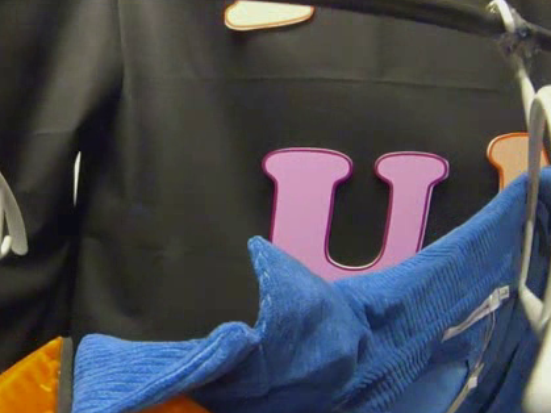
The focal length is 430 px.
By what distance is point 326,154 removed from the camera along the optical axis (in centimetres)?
68.8

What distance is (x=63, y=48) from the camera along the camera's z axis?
24.55 inches

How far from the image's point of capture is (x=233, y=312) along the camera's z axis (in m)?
0.712

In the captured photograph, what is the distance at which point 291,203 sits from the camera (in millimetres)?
697

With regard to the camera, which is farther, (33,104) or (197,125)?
(197,125)

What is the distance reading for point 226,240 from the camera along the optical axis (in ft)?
2.340

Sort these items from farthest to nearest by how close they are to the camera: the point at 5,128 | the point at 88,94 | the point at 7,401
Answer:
1. the point at 88,94
2. the point at 5,128
3. the point at 7,401

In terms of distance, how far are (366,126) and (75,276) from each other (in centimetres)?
62.2

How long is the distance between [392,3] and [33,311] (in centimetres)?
65.7

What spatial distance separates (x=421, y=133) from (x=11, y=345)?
743 mm

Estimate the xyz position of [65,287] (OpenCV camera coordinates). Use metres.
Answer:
(-0.385, 0.187, 0.720)

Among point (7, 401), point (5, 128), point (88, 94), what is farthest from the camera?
point (88, 94)

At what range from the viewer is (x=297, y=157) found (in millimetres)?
694

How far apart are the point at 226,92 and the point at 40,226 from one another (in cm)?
41.2

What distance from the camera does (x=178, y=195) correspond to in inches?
28.69

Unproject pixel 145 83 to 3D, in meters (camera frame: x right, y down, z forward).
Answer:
(-0.242, -0.270, 0.751)

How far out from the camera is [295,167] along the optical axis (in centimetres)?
69.5

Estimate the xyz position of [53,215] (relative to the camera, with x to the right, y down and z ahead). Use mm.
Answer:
(-346, 22, 597)

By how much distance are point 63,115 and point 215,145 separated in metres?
0.267

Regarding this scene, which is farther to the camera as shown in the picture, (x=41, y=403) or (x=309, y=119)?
(x=309, y=119)

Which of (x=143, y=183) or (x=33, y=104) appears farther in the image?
(x=143, y=183)

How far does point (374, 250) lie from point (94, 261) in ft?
1.685

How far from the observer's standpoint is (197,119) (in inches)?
28.68
